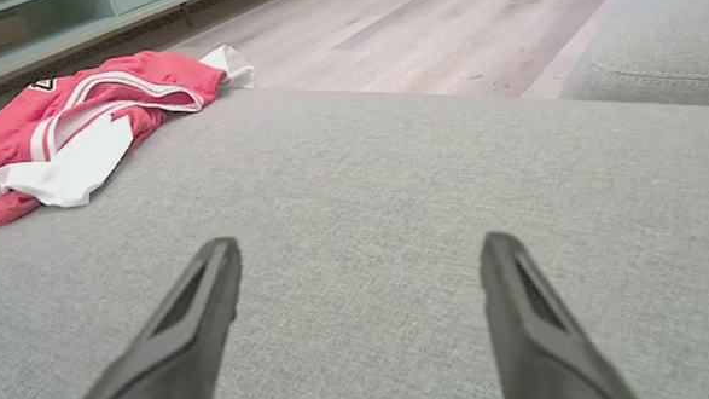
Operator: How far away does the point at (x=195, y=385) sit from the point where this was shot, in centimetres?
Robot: Its depth is about 8.2 centimetres.
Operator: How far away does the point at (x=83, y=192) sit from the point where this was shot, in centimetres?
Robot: Its depth is about 39.6 centimetres.
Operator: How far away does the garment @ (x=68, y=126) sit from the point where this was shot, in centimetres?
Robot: Its depth is about 46.8 centimetres.
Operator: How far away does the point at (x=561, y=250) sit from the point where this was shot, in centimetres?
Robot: Its depth is about 25.7 centimetres.
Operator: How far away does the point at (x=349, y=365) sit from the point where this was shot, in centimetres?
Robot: Its depth is about 22.8 centimetres.
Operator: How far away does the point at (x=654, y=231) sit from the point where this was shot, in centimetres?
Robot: Its depth is about 25.7 centimetres.
